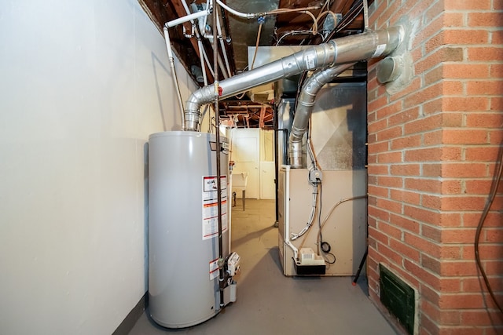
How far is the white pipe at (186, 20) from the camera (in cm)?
123.5
